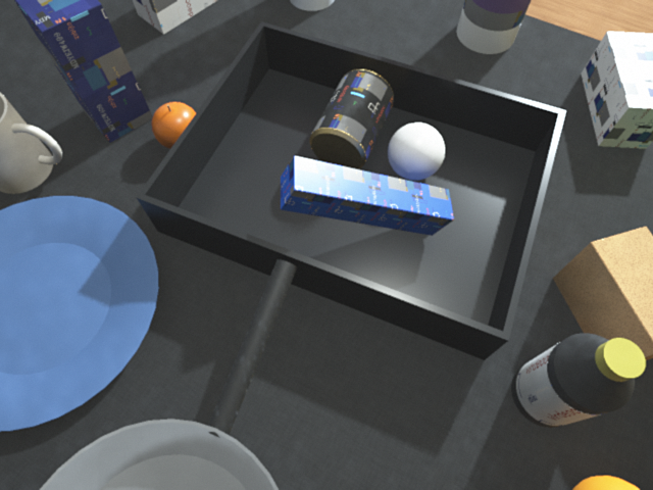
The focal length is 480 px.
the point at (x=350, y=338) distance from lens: 51.6 cm
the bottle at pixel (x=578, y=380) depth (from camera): 38.1 cm
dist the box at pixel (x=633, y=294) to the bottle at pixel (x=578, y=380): 12.2 cm
